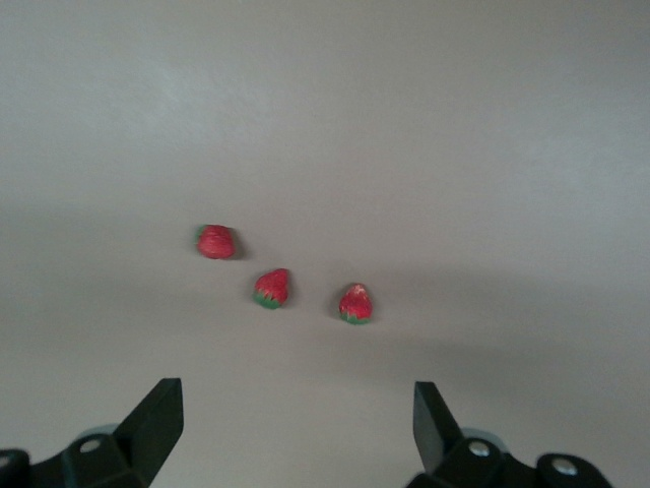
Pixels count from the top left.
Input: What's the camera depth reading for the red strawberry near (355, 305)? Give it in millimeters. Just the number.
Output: 356
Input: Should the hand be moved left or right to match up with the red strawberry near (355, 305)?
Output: right
